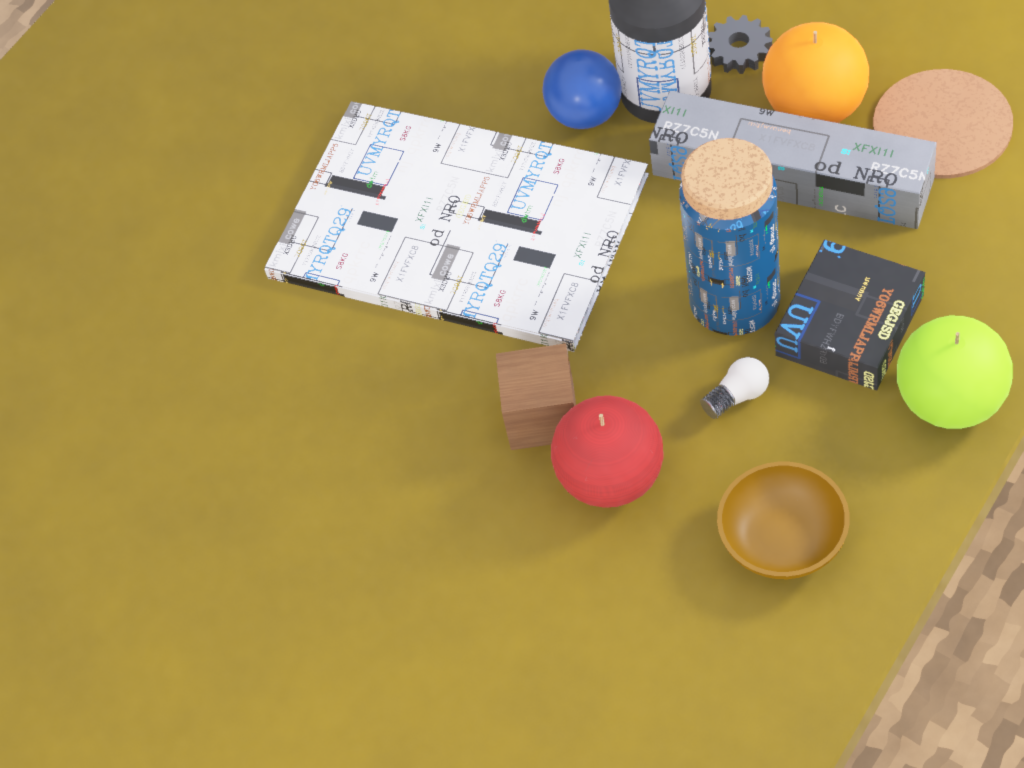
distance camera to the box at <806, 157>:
1.45m
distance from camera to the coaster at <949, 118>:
1.50m
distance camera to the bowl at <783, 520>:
1.34m
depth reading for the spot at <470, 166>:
1.52m
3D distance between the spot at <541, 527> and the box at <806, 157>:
0.32m
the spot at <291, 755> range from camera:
1.30m
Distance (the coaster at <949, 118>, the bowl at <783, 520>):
0.35m
